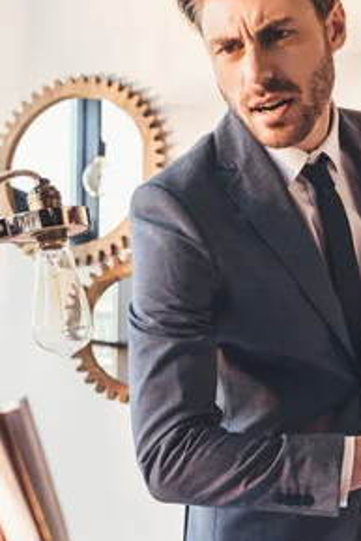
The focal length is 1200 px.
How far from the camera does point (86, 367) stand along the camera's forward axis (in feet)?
13.0

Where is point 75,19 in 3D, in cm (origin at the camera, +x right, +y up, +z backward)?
(-36, 86, -423)

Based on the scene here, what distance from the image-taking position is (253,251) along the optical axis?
1793 millimetres

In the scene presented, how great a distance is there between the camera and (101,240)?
13.2 feet

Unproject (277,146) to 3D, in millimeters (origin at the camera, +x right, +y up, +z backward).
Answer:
(153, 193, -1903)

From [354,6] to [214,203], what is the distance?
217 cm

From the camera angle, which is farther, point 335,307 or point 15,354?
point 15,354

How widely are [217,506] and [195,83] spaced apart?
2514mm

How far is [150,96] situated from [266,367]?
7.98ft

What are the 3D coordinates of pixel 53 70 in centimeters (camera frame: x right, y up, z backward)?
(-44, 69, -424)

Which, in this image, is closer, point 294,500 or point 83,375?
point 294,500

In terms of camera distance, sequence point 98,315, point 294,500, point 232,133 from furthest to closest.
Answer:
point 98,315
point 232,133
point 294,500

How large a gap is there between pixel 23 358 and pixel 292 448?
2.58m

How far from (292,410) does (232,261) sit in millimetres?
240

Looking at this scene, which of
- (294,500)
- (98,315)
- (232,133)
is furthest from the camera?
(98,315)

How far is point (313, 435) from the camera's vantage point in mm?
1649

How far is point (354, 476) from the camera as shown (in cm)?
161

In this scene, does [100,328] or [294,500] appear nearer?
[294,500]

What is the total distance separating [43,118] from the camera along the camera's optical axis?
4207 millimetres

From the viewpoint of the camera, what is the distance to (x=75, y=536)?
13.0 ft

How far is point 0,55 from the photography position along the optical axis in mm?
4329

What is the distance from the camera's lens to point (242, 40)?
1922 mm

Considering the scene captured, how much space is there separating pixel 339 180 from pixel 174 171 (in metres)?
0.28
